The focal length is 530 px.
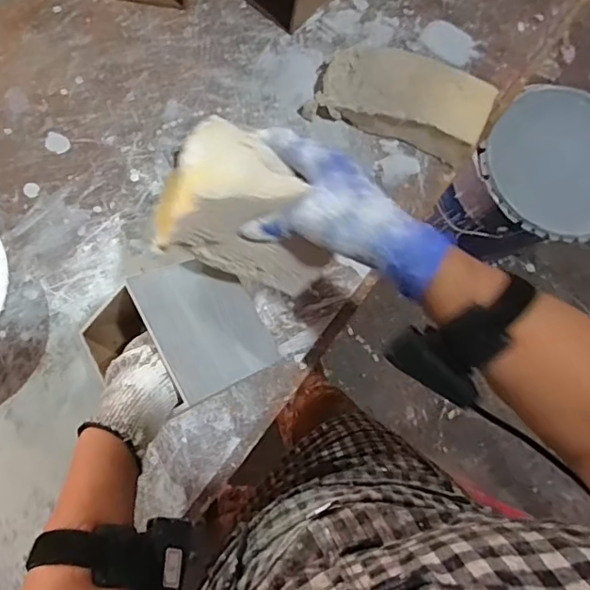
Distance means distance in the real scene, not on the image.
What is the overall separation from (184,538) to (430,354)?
22.2 centimetres

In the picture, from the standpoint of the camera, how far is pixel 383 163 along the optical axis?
619mm

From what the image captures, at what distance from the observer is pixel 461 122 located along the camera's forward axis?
1.938ft

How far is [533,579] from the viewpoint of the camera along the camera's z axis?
0.230 m

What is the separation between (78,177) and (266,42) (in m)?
0.274

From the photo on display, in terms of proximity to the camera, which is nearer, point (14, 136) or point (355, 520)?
point (355, 520)

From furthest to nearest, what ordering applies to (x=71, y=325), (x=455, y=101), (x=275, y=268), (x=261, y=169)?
1. (x=455, y=101)
2. (x=71, y=325)
3. (x=275, y=268)
4. (x=261, y=169)

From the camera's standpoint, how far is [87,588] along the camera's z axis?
0.971 feet

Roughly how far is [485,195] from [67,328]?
881mm

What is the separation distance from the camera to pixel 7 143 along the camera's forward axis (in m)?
0.559

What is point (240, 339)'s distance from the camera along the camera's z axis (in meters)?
0.448

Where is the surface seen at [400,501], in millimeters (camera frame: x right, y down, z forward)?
(74, 154, 411)

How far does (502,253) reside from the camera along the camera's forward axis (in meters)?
1.398

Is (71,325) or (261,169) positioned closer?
(261,169)

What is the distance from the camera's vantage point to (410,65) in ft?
1.968

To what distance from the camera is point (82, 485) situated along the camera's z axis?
0.331 m

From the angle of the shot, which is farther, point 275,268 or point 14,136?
point 14,136

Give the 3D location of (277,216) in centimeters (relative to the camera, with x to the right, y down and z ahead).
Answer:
(-1.6, -5.4, 37.4)

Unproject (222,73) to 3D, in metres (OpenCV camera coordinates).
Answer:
(-0.090, -0.257, 0.615)

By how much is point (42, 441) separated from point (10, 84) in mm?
406

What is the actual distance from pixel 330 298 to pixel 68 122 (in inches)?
14.02

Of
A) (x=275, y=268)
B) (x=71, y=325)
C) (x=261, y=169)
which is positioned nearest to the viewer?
(x=261, y=169)

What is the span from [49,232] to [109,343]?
15.9cm
